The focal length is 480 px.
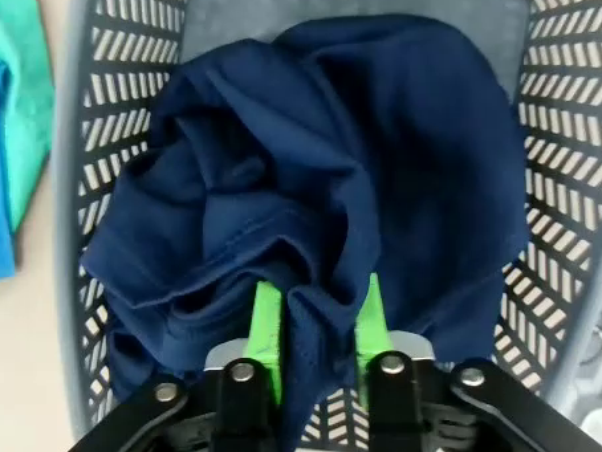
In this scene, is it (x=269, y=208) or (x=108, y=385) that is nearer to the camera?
(x=269, y=208)

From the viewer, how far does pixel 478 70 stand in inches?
7.47

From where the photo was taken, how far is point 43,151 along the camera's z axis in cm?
27.2

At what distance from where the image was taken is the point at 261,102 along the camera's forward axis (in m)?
0.18

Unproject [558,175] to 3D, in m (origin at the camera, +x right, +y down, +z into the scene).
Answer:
(0.125, -0.024, 0.212)

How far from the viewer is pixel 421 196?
0.656 ft

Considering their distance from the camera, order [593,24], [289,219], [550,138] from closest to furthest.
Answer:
[289,219], [593,24], [550,138]

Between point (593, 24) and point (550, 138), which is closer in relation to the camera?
point (593, 24)

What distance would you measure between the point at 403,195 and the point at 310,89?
6.0cm

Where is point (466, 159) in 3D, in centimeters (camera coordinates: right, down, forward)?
(6.7, -2.7, 18.8)

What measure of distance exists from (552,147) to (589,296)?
0.08 meters

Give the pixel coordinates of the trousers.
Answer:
[348, 165]

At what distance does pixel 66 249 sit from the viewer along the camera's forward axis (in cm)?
17.5

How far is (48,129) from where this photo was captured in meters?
0.27

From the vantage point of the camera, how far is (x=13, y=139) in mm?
265

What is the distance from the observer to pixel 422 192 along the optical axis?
0.20 m

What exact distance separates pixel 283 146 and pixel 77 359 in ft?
0.42

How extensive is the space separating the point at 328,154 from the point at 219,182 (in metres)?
0.05
